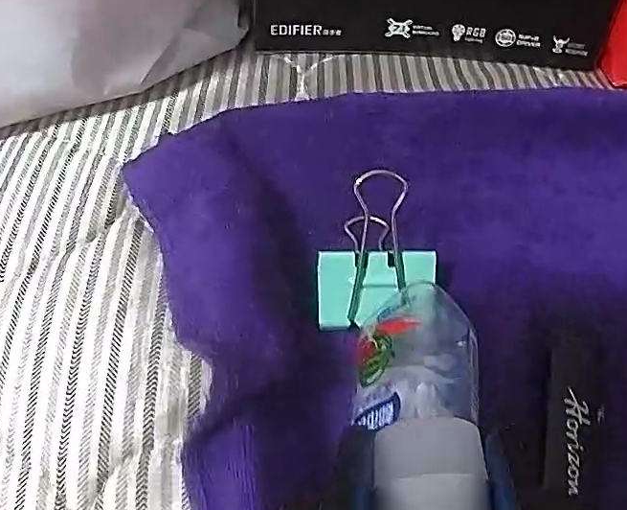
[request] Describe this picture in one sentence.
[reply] A gripper with a clear, printed plastic tip reaches toward a teal binder clip on a purple cloth, which lies on a striped fabric near a black Edifier box and a dark item marked Horizon.
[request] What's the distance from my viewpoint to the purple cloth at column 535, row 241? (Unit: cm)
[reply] around 23.2 centimeters
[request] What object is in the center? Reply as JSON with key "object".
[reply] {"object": "binder clip"}
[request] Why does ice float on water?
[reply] Ice is less dense than liquid water.
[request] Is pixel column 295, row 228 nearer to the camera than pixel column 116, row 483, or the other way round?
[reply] pixel column 116, row 483
